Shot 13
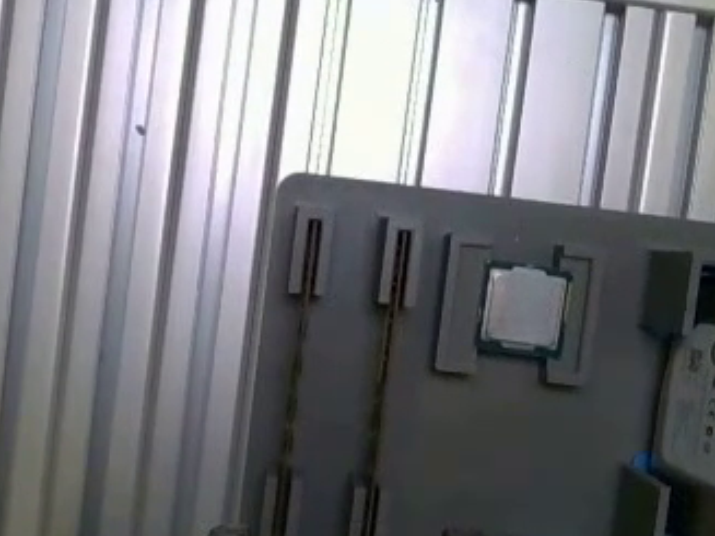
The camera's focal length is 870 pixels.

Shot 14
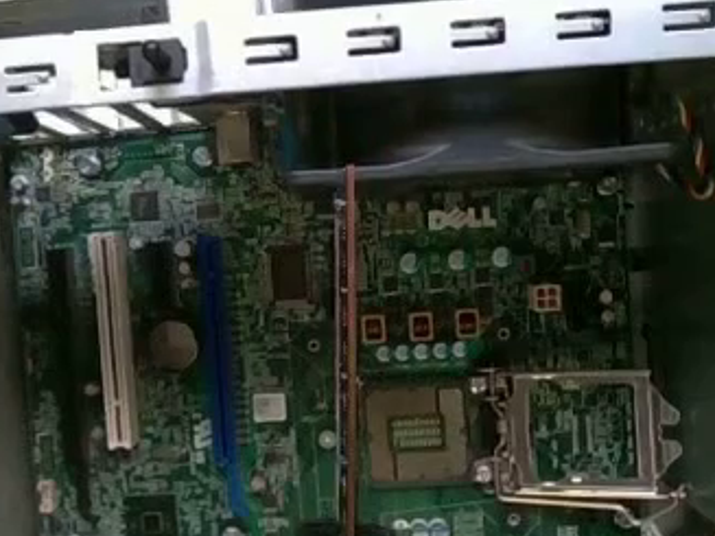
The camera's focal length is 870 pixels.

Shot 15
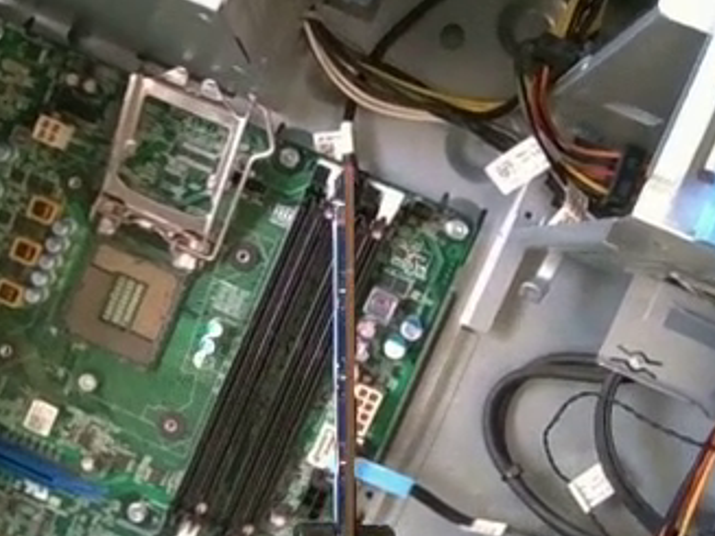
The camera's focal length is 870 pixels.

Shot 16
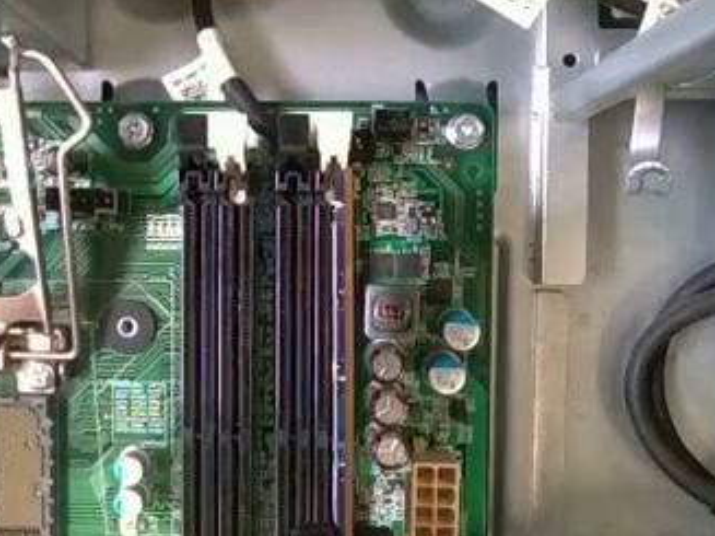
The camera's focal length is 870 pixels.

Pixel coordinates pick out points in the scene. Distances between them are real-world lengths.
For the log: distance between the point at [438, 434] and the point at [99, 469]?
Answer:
8 cm
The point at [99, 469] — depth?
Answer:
19 cm
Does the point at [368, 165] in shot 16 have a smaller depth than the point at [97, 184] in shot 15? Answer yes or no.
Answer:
yes
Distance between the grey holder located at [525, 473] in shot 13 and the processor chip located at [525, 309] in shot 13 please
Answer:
7 cm
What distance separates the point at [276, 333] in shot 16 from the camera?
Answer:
19 cm
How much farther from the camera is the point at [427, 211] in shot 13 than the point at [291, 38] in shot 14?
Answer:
18 cm
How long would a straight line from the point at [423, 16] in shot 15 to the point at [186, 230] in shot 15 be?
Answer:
13 cm
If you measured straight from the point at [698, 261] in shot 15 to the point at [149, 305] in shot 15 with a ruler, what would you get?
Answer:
21 cm
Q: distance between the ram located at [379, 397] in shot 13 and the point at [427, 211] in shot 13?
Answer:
8 cm
